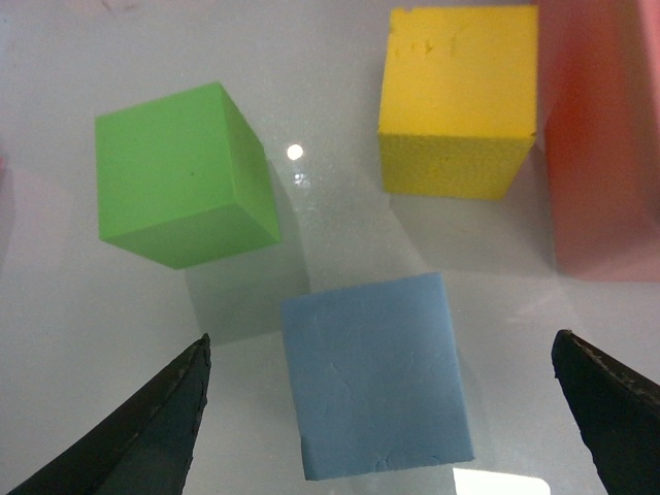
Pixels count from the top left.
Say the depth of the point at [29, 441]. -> Around 222 mm.
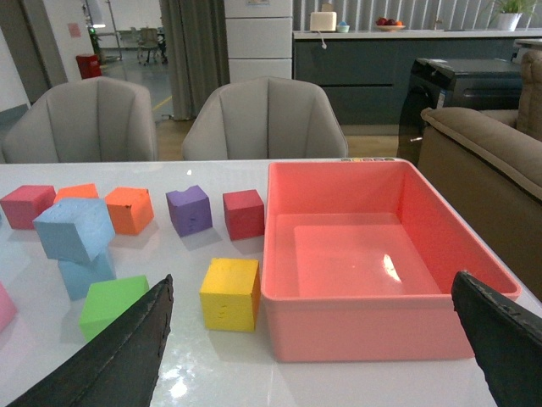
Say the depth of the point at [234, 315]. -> Around 385 mm.
